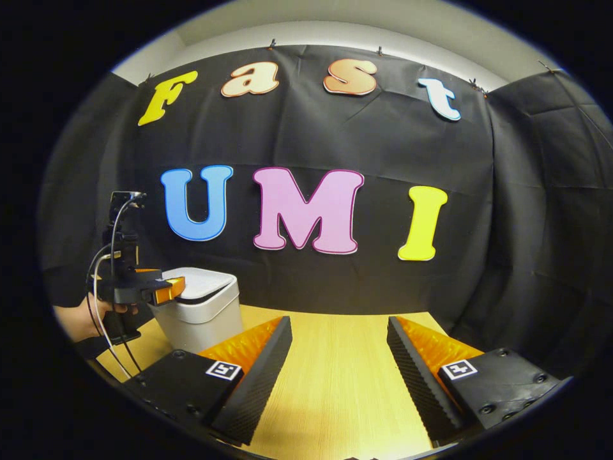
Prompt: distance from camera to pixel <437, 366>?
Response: approx. 61 mm

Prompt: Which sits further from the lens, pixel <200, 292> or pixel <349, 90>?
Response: pixel <349, 90>

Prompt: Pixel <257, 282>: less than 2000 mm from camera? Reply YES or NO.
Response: YES

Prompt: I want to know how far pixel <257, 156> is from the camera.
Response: approx. 675 mm

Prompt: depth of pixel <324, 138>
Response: approx. 647 mm

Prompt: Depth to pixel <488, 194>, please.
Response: approx. 628 mm

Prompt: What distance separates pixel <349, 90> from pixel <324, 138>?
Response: approx. 275 mm

